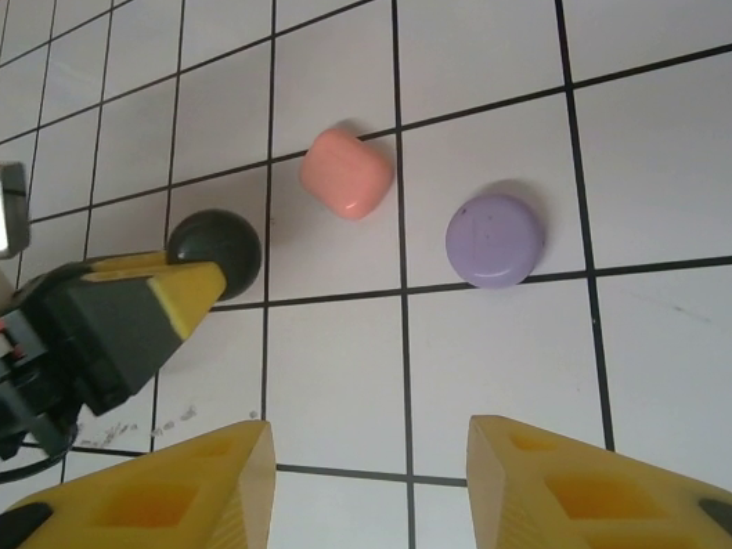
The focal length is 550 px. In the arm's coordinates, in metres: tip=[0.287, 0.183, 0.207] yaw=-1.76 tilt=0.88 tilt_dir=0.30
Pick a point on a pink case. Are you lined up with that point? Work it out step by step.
Pink case: pixel (345, 170)
Spot straight below the gripper: (577, 417)
Gap right in the picture ~ -0.107 m
Gap up in the picture ~ 0.141 m
Picture right, in the arm's axes = (cos(yaw), sin(yaw)) = (cos(-1.76), sin(-1.76)) = (-0.188, -0.982)
Picture up, in the arm's axes = (-sin(yaw), cos(yaw)) = (0.982, -0.188)
Move = gap right * picture right + gap up * picture up = -0.107 * (-0.188, -0.982) + 0.141 * (0.982, -0.188) = (0.159, 0.079) m
Goal = tip + move = (0.287, 0.183) + (0.159, 0.079) = (0.446, 0.262) m
Length of the move = sqrt(0.159**2 + 0.079**2) = 0.178 m
Lined up (within 0.02 m)? 0.178 >= 0.02, so no
